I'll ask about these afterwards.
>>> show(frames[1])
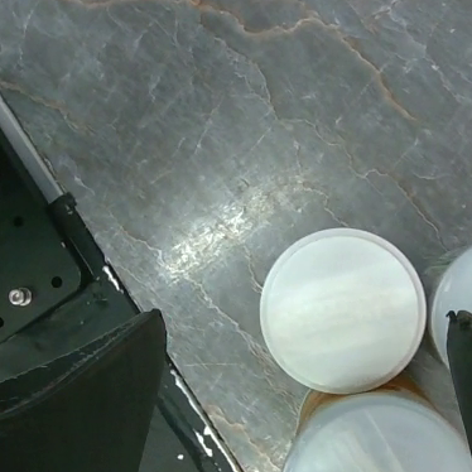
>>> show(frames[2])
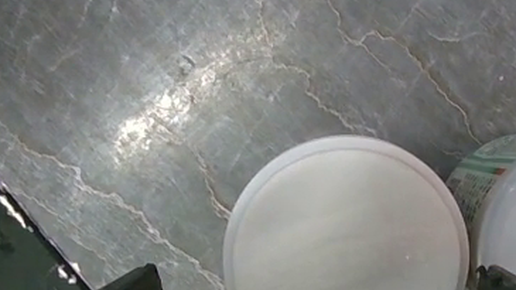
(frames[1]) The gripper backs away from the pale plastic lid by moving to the left.
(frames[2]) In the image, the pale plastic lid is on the right.
